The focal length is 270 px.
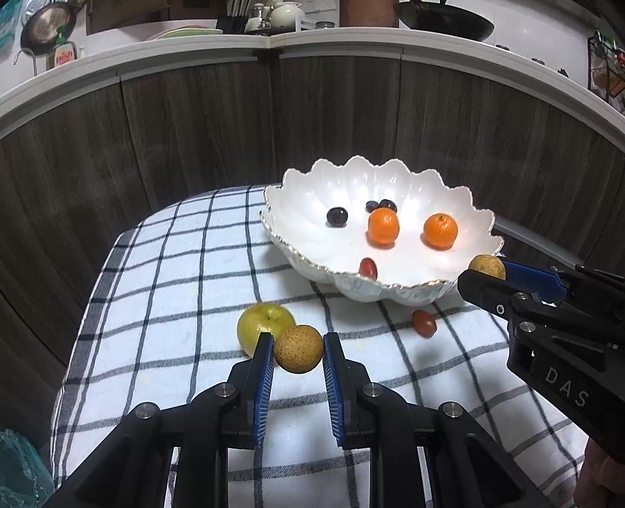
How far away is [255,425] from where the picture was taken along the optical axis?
0.061m

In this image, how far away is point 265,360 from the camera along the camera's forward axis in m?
0.091

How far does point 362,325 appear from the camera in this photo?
0.781 ft

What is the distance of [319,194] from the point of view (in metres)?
0.381

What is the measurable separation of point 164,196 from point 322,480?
0.607m

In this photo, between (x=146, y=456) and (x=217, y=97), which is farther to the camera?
(x=217, y=97)

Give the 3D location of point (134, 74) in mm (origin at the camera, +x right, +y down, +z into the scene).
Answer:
(-342, -369, 344)

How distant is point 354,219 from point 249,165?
0.488 metres

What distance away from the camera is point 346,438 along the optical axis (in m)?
0.059

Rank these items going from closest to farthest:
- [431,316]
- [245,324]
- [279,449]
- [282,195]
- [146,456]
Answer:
[146,456], [279,449], [245,324], [431,316], [282,195]

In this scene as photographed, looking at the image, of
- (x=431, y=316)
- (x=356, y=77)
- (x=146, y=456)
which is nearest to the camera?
(x=146, y=456)

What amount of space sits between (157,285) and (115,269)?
0.087m

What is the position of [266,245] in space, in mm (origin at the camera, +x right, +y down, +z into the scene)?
(-59, -11, 335)

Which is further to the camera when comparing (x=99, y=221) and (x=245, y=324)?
(x=99, y=221)

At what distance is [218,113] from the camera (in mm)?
573

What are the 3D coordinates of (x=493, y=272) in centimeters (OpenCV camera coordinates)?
(10.6, 0.8, 12.8)

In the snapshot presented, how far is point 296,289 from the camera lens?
27.4 centimetres

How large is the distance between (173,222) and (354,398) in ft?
1.299

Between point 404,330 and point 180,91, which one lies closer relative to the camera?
point 404,330

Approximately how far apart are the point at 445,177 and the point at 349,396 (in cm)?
62.1

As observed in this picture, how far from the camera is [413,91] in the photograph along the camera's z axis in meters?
0.487

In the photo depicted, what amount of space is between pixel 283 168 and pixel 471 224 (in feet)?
2.128

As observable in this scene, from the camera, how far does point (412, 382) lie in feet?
0.615
